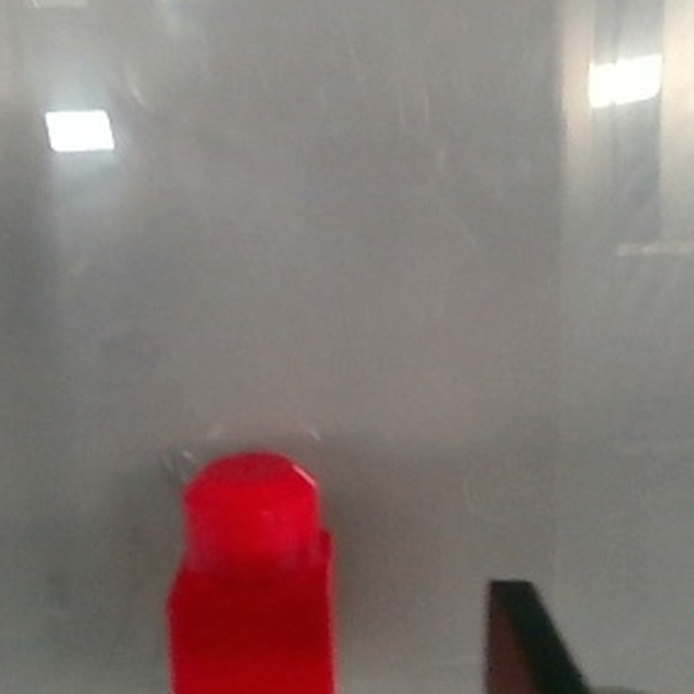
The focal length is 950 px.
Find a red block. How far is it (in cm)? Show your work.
Location: (249, 658)
Edge pixels: (169, 617), (334, 613)
Span in pixels = √((334 - 169)² + (617 - 613)²) = 165 px
Actual span ≈ 3.1 cm
Distance from the camera = focal length × actual span / span in pixels = 950 × 3.1 / 165 = 17.8 cm
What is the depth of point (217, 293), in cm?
20.3
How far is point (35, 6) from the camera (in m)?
0.196
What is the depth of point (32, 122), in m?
0.200
